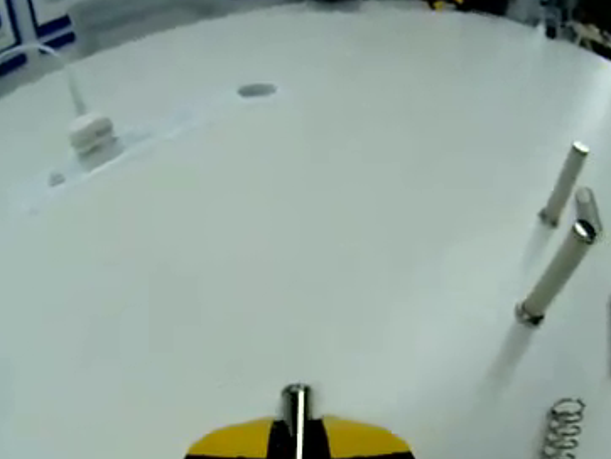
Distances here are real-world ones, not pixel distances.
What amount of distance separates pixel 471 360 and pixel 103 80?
57.1 cm

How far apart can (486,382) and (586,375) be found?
0.193 ft

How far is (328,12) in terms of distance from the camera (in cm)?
79.1

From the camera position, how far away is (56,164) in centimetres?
26.5

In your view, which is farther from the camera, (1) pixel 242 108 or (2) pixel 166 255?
(1) pixel 242 108

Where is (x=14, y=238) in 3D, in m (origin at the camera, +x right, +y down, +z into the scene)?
(-0.206, 0.003, 0.194)

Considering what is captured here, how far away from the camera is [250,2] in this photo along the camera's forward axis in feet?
6.359

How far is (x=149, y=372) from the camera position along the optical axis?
0.131m

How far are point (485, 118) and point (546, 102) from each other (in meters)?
0.170

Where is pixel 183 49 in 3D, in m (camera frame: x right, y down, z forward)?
(-0.204, -0.311, 0.535)

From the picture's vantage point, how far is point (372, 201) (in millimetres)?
212

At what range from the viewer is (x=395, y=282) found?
167 mm

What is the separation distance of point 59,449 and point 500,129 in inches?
15.55

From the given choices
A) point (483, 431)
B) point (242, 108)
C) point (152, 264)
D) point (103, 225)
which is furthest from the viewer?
point (242, 108)

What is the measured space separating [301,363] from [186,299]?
63mm

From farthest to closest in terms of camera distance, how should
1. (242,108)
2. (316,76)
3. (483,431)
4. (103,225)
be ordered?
(316,76) → (242,108) → (103,225) → (483,431)

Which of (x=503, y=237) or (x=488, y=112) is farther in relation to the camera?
(x=488, y=112)

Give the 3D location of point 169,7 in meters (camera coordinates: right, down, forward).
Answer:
(-0.334, -0.570, 0.737)

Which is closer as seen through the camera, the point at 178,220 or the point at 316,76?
the point at 178,220

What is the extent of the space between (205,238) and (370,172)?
116 millimetres

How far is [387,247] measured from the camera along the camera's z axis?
184 mm

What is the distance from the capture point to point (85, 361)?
0.132 meters

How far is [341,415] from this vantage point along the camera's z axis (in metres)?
0.120
